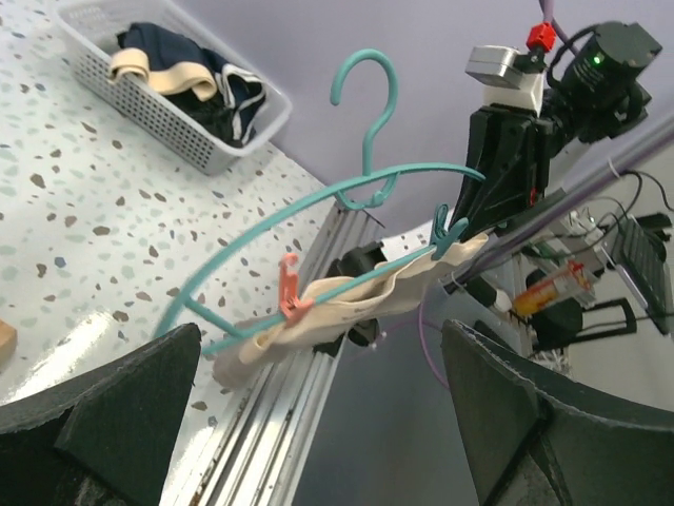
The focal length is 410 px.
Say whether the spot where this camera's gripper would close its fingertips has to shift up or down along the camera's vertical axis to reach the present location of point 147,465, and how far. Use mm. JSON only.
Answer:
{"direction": "down", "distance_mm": 29}

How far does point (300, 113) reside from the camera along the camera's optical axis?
33.46 inches

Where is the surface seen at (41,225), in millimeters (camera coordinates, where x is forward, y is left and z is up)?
(515, 383, 40)

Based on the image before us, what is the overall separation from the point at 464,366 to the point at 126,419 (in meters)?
0.09

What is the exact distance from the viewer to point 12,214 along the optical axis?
501 millimetres

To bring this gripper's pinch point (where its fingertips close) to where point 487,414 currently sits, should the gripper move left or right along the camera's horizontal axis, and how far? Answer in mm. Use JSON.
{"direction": "right", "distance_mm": 44}

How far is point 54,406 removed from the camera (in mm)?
75

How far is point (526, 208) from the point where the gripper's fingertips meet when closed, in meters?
0.34

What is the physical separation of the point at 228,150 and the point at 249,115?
0.405ft

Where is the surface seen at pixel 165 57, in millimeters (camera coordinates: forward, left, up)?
(647, 283, 317)

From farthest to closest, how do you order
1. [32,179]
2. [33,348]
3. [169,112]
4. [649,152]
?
[649,152] → [169,112] → [32,179] → [33,348]

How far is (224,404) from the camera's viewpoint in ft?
1.73

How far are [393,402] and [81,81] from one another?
74.3cm

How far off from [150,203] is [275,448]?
1.321 ft

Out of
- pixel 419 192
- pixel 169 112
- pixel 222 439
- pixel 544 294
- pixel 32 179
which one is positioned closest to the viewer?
pixel 222 439

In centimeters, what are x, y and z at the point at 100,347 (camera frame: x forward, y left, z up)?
(47.8, 28.6, -10.7)

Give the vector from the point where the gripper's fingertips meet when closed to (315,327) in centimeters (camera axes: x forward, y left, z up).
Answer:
(20.7, 1.6, -3.7)

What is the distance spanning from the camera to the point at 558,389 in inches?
3.21

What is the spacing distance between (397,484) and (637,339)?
94.01 inches

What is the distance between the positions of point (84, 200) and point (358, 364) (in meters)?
0.48

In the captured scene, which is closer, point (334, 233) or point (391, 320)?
point (391, 320)

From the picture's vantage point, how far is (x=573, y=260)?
3.415 feet

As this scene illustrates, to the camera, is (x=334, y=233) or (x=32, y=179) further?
(x=334, y=233)

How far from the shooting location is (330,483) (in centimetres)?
54.4

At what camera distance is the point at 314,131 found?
867 millimetres

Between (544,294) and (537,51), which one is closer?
(537,51)

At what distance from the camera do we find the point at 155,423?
0.356 ft
